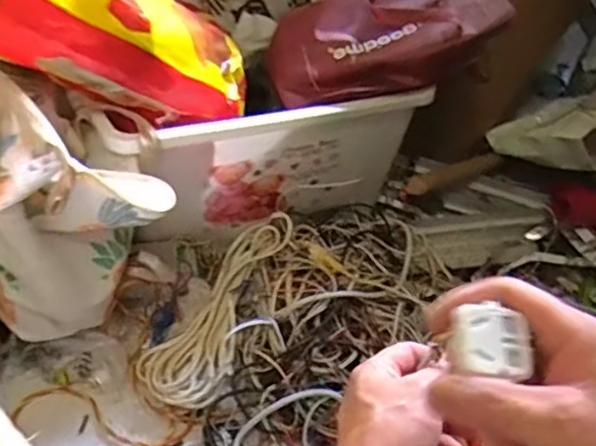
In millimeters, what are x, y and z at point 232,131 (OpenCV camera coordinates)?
(-92, -128, 890)

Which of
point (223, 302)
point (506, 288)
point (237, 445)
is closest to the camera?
point (506, 288)

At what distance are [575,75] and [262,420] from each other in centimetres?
118.2

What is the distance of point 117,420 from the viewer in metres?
0.88

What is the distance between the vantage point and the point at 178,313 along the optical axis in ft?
3.13

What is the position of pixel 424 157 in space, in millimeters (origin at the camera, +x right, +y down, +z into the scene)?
(241, -126, 1217)

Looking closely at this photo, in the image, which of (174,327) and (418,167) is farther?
(418,167)

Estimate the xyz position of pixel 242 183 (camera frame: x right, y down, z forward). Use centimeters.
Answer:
(-8.5, -6.0, 96.9)

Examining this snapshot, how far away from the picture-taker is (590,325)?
30.2 centimetres

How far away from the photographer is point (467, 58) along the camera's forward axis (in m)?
0.94

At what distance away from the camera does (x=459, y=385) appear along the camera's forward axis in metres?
0.29

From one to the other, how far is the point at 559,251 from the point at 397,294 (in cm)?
35.6

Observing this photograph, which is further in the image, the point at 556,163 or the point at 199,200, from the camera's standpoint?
the point at 556,163

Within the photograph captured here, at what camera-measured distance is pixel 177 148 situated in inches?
34.72

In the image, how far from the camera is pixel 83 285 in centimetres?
84.5

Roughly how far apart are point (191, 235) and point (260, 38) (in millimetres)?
415

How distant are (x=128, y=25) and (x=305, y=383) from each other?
515 millimetres

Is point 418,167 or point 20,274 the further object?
point 418,167

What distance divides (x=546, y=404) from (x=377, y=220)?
33.14 inches

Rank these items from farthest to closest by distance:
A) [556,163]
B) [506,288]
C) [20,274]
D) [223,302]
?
[556,163] → [223,302] → [20,274] → [506,288]

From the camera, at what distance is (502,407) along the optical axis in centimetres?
28.7

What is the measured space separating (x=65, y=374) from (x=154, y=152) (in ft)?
1.09

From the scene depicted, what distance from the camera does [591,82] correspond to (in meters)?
1.52
